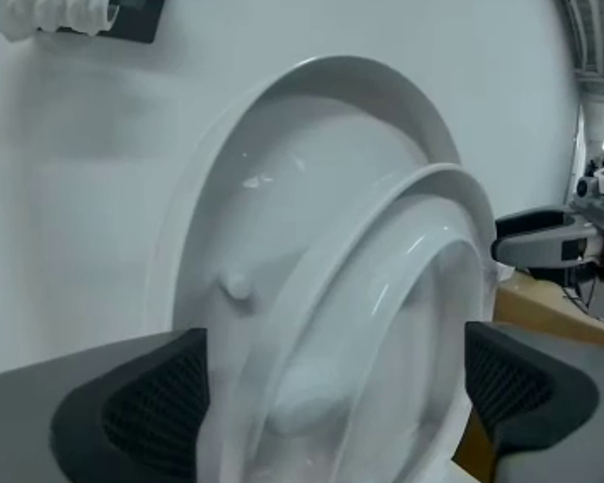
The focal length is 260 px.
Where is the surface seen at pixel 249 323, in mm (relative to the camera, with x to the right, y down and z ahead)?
(-35, 54, 167)

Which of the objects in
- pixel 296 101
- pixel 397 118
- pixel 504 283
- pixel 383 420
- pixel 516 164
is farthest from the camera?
pixel 516 164

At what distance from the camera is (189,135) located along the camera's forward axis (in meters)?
0.30

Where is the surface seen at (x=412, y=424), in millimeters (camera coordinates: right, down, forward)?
(149, 270, 316)

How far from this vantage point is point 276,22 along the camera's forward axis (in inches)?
11.41

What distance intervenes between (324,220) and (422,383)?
0.950 feet

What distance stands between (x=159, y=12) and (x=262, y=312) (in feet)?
1.12

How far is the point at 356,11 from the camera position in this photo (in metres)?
0.33

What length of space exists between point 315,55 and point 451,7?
479 mm

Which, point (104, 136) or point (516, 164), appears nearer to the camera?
point (104, 136)

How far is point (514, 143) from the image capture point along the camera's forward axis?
0.79 m

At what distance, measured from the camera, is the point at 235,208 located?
145 millimetres

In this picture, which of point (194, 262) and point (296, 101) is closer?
point (194, 262)

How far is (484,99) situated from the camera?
593mm

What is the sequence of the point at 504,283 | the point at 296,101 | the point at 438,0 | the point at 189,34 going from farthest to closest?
the point at 504,283
the point at 438,0
the point at 189,34
the point at 296,101

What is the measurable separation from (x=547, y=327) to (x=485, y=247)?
1.551 ft

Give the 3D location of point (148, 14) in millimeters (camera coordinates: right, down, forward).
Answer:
(-178, -239, 201)

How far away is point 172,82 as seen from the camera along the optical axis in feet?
0.87

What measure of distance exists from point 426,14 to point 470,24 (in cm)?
23.8

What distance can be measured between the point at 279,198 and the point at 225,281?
0.06m

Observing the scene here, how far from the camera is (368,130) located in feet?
0.66

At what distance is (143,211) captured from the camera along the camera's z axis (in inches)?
11.98

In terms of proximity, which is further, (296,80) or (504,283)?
(504,283)
